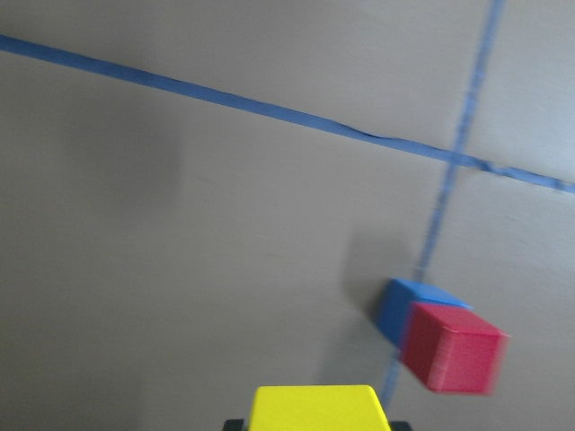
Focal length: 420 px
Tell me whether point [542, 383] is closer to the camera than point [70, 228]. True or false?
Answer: False.
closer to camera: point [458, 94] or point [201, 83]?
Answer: Between point [458, 94] and point [201, 83], the one that comes first in depth is point [201, 83].
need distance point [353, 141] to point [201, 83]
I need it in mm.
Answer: The real-world distance between point [353, 141] and point [201, 83] is approximately 130 mm.
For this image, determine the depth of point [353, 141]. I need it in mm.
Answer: Looking through the camera, point [353, 141] is about 350 mm away.
